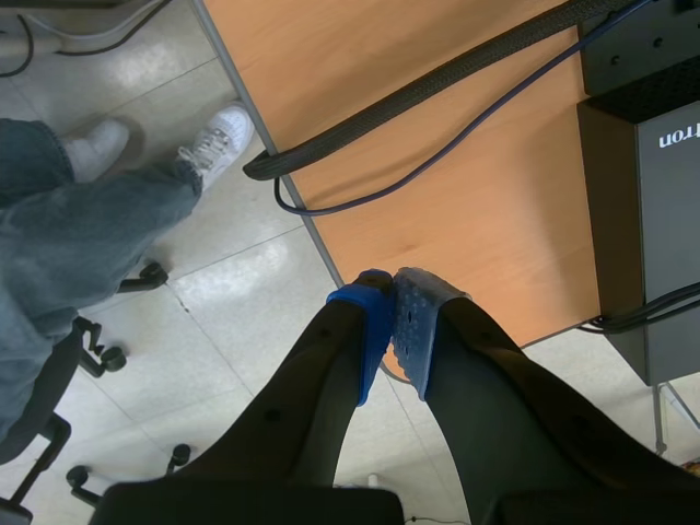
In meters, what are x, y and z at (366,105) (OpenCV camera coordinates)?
(0.010, -0.123, 0.321)

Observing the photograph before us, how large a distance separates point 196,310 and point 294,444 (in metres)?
1.294

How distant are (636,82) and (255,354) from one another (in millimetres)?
1245

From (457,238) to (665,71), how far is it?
19.0 centimetres

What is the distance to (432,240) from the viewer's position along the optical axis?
0.382 metres

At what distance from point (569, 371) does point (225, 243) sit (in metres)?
1.190

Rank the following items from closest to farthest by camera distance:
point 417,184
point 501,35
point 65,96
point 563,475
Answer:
point 563,475, point 501,35, point 417,184, point 65,96

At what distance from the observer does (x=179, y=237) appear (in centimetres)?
115.1

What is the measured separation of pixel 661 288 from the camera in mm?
323

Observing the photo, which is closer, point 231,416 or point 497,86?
point 497,86

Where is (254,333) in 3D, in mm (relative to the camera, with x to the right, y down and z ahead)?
(-303, 192, 1321)

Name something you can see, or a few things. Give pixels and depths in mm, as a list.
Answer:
- wooden desk (438, 143): 339 mm

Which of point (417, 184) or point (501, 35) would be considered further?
point (417, 184)

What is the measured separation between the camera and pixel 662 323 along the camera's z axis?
342mm

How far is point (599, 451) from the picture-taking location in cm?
6.1

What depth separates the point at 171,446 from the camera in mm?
1582

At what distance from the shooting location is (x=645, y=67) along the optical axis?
0.309 meters

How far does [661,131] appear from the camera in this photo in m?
0.264
